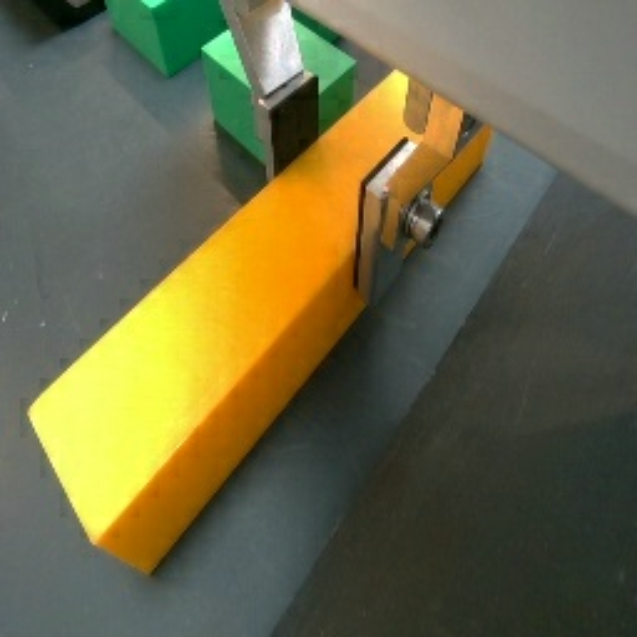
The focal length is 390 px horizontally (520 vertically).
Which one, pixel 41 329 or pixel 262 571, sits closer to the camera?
pixel 262 571

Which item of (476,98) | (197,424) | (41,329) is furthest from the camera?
(41,329)

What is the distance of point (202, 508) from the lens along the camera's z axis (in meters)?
0.125

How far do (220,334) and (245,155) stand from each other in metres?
0.111

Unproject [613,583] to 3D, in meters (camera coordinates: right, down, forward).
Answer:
(0.053, 0.035, 0.067)

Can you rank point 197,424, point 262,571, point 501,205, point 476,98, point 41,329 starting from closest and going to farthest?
point 476,98
point 197,424
point 262,571
point 41,329
point 501,205

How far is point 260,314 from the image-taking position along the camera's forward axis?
11.2cm

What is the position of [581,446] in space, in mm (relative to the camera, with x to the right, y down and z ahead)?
(61, 22, 87)

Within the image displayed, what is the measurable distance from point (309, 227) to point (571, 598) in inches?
3.73

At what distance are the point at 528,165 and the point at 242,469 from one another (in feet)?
0.584

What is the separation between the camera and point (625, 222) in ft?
0.417

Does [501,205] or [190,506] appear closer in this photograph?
[190,506]

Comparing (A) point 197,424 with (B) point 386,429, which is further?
(B) point 386,429

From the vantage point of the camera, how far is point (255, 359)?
10.6 centimetres

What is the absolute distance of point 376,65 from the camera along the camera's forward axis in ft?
0.757

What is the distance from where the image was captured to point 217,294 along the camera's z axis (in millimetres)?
114

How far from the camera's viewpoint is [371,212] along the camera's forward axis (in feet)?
0.346

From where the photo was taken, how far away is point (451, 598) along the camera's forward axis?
8.3cm

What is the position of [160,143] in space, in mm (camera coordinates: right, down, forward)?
(-79, -69, 202)

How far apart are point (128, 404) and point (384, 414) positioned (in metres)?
0.086

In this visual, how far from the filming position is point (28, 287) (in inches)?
6.48

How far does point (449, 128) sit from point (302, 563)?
0.104 meters

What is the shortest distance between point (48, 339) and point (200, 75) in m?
0.140
